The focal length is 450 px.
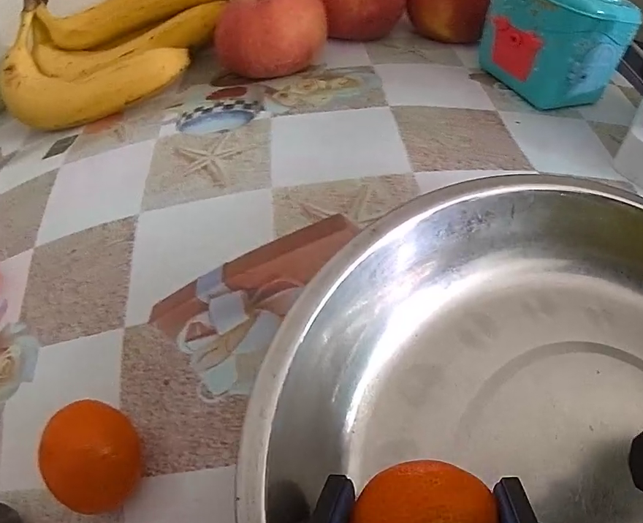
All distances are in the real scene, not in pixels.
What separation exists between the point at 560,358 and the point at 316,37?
0.230m

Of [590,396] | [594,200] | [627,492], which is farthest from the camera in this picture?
[594,200]

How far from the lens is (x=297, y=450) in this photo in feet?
0.390

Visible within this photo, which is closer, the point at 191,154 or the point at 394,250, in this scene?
the point at 394,250

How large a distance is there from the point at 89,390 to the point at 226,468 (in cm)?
6.6

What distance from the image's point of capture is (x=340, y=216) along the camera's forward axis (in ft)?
0.635

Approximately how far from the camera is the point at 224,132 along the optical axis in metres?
0.239

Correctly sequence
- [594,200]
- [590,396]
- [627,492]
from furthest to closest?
1. [594,200]
2. [590,396]
3. [627,492]

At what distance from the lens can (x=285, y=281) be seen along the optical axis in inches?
6.86

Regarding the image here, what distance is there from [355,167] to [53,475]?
177mm

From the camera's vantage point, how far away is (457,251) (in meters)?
0.161

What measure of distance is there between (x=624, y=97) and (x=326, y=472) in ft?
1.114

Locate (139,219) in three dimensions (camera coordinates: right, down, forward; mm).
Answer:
(-87, -23, 203)

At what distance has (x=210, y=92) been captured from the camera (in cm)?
27.4

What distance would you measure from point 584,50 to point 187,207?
0.754 feet

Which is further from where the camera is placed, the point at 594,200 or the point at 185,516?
the point at 594,200

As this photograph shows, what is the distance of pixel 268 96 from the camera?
0.261 metres

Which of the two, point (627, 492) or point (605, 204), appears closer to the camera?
point (627, 492)

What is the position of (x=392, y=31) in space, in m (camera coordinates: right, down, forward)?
(0.046, -0.191, 0.331)

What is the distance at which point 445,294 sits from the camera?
0.527ft

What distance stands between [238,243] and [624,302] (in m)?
0.164

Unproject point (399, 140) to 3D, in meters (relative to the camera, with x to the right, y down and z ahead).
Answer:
(0.037, -0.064, 0.225)

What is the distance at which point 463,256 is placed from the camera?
6.39 inches
